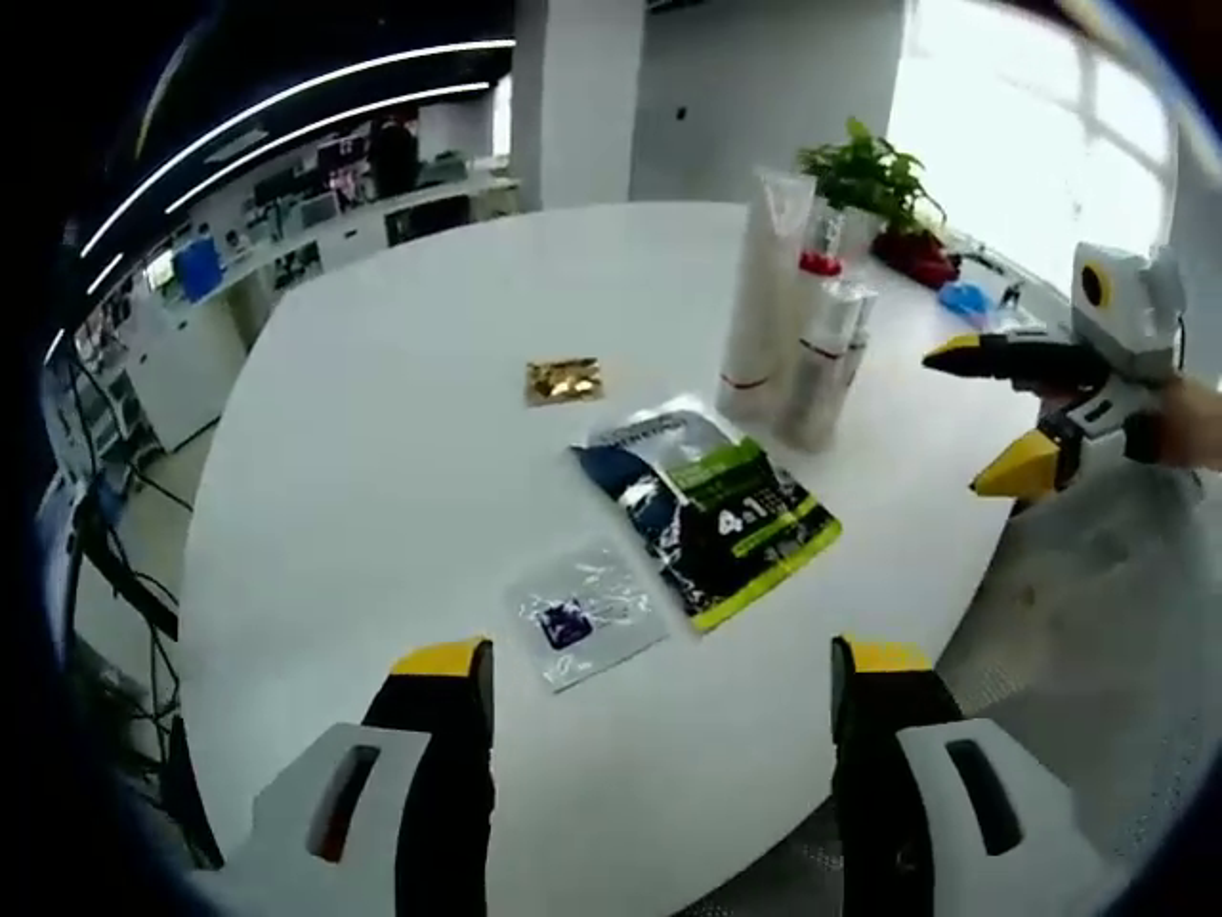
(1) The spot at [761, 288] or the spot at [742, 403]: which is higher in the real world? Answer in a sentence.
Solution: The spot at [761, 288] is higher.
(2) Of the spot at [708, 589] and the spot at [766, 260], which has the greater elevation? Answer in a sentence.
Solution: It's the spot at [766, 260].
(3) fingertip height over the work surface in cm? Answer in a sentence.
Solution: The tips are 6.7 centimetres up.
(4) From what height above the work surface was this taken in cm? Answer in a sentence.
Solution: The camera is at 19.1 centimetres.
